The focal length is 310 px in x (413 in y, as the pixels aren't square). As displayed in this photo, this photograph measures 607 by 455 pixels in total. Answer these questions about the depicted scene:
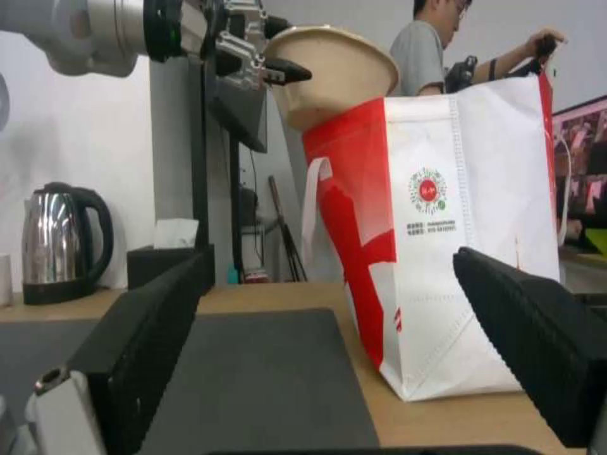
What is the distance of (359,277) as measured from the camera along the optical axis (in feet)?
1.369

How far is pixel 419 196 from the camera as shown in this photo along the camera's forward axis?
375 mm

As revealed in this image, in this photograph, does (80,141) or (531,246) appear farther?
(80,141)

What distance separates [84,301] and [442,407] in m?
0.844

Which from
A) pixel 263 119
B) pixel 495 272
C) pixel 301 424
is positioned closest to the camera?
pixel 495 272

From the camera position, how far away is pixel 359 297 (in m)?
0.424

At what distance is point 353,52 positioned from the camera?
16.74 inches

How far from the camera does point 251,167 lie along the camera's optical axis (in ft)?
9.165

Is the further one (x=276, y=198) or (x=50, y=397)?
(x=276, y=198)

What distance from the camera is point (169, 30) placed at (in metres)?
0.366

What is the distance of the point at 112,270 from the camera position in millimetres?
912

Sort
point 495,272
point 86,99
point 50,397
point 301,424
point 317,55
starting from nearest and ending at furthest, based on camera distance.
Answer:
point 50,397 < point 495,272 < point 301,424 < point 317,55 < point 86,99

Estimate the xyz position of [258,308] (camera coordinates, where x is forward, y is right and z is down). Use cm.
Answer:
(74.5, -11.8, 14.9)

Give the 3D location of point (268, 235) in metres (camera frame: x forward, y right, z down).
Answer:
(3.080, -0.390, 0.054)

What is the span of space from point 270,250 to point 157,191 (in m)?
2.174

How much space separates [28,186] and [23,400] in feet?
2.449

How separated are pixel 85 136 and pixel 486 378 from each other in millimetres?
1075

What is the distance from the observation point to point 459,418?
0.352m

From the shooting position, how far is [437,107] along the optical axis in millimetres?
377

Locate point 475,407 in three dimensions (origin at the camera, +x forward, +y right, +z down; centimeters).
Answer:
(36.9, 20.8, 16.6)

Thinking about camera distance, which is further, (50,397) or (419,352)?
(419,352)

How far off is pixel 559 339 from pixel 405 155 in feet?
1.054

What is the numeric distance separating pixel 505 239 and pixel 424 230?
0.334 feet
